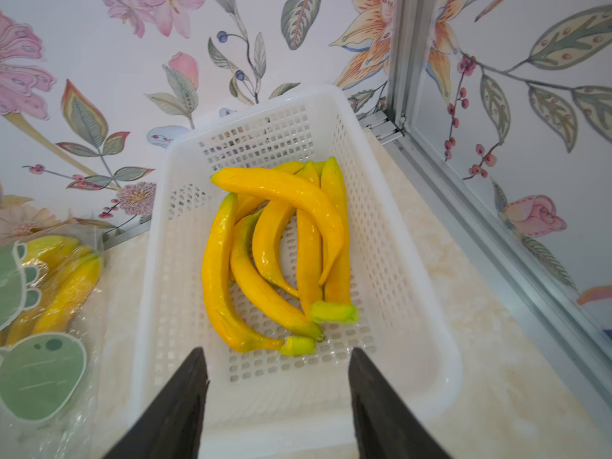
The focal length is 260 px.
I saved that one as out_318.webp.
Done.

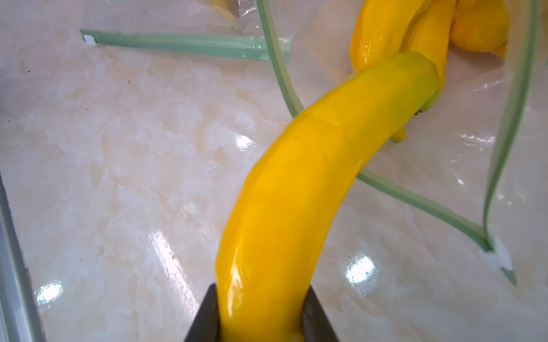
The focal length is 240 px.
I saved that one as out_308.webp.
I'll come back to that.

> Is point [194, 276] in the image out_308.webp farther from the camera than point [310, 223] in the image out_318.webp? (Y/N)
N
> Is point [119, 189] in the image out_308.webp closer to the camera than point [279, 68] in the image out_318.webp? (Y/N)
Y
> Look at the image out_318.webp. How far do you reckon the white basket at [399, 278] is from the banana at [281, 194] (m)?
Roughly 0.15 metres
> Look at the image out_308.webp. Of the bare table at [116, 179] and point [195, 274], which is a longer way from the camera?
The bare table at [116, 179]
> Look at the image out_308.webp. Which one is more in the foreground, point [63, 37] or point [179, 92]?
Point [179, 92]
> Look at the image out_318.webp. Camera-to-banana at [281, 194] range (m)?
Roughly 0.30 metres
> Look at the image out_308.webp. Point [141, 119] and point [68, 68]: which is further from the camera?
Point [68, 68]
